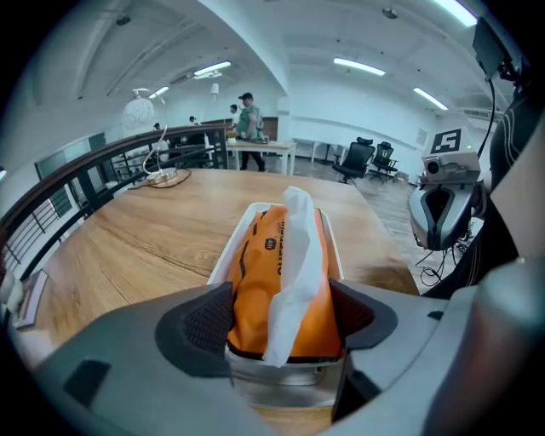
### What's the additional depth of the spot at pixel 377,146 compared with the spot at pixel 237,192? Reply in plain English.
2.875 metres, approximately.

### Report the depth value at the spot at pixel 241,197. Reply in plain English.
Somewhere near 0.357 metres.

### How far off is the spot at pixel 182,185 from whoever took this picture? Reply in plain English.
The spot at pixel 182,185 sits about 0.416 metres away.

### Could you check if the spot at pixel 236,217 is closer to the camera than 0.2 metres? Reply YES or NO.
NO

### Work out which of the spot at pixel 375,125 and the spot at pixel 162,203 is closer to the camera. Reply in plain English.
That would be the spot at pixel 162,203.

